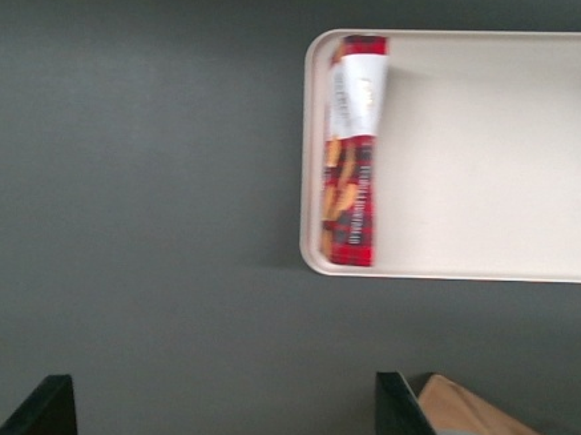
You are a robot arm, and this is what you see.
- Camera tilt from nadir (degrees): 4
